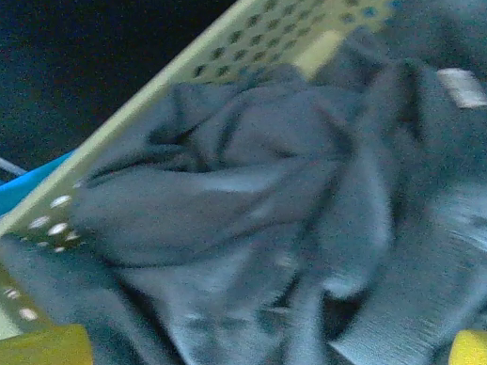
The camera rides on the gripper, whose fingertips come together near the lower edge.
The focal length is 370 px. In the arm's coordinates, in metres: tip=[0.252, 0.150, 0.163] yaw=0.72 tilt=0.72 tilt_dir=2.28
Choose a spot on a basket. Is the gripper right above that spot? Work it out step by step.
Basket: pixel (296, 25)
Where the gripper would land: (269, 330)
Gap right in the image ≈ 0.019 m
Gap up in the image ≈ 0.193 m
Image right, in the arm's axes = (cos(yaw), sin(yaw)) = (cos(0.72), sin(0.72)) = (0.752, 0.659)
Image up, in the arm's axes = (-sin(yaw), cos(yaw)) = (-0.659, 0.752)
Move = gap right × image right + gap up × image up = 0.019 × (0.752, 0.659) + 0.193 × (-0.659, 0.752) = (-0.113, 0.158) m
New position = tip + move = (0.252, 0.150) + (-0.113, 0.158) = (0.139, 0.308) m
Distance to move = √((-0.113)² + 0.158²) = 0.194 m
Lined up (within 0.02 m)? 0.194 ≥ 0.02, so no
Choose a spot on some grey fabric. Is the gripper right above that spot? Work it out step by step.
Grey fabric: pixel (298, 239)
Where the gripper would land: (269, 330)
Gap right in the image ≈ 0.013 m
Gap up in the image ≈ 0.038 m
Image right, in the arm's axes = (cos(yaw), sin(yaw)) = (cos(0.72), sin(0.72)) = (0.752, 0.659)
Image up, in the arm's axes = (-sin(yaw), cos(yaw)) = (-0.659, 0.752)
Move = gap right × image right + gap up × image up = 0.013 × (0.752, 0.659) + 0.038 × (-0.659, 0.752) = (-0.015, 0.037) m
New position = tip + move = (0.252, 0.150) + (-0.015, 0.037) = (0.237, 0.187) m
Distance to move = √((-0.015)² + 0.037²) = 0.040 m
Lined up (within 0.02 m)? 0.040 ≥ 0.02, so no
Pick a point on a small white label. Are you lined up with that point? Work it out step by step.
Small white label: pixel (462, 84)
Where the gripper would land: (269, 330)
Gap right in the image ≈ 0.098 m
Gap up in the image ≈ 0.120 m
Image right, in the arm's axes = (cos(yaw), sin(yaw)) = (cos(0.72), sin(0.72)) = (0.752, 0.659)
Image up, in the arm's axes = (-sin(yaw), cos(yaw)) = (-0.659, 0.752)
Move = gap right × image right + gap up × image up = 0.098 × (0.752, 0.659) + 0.120 × (-0.659, 0.752) = (-0.005, 0.155) m
New position = tip + move = (0.252, 0.150) + (-0.005, 0.155) = (0.247, 0.305) m
Distance to move = √((-0.005)² + 0.155²) = 0.155 m
Lined up (within 0.02 m)? 0.155 ≥ 0.02, so no
